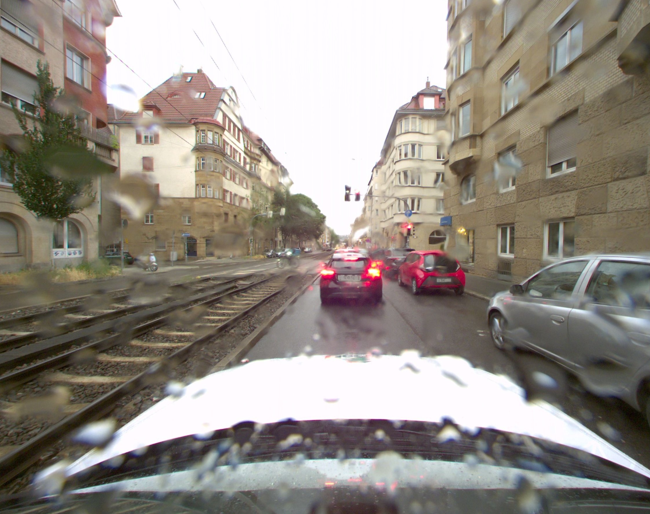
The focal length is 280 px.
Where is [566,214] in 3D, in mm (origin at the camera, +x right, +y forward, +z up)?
(7399, 8063, 1271)

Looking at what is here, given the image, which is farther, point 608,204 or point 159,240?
point 159,240

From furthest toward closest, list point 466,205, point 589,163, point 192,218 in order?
point 192,218 → point 466,205 → point 589,163

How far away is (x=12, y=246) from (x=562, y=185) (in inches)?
947

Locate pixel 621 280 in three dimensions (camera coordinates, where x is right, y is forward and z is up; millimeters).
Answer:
(2954, 2608, -229)

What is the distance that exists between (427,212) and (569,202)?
85.9 ft

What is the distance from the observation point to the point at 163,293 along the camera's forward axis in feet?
35.3

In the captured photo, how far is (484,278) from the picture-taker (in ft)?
40.0

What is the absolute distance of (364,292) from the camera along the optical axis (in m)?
7.57

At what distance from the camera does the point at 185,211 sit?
1412 inches

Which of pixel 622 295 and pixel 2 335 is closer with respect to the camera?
pixel 622 295

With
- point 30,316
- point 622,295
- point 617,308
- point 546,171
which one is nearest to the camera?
point 617,308

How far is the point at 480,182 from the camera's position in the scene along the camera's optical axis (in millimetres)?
13528

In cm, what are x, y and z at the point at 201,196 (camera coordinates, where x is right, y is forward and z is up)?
(-1491, 3502, 731)

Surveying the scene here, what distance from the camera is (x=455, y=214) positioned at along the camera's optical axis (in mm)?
16884

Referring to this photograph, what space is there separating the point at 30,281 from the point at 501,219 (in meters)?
19.0

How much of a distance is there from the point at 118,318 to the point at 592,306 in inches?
308

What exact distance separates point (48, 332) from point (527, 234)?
13470mm

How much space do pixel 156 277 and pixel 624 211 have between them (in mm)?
18296

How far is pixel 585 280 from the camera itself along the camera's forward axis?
2.69 m

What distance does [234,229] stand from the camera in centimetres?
4198

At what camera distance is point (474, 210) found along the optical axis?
46.6ft

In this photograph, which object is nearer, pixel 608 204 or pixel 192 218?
pixel 608 204
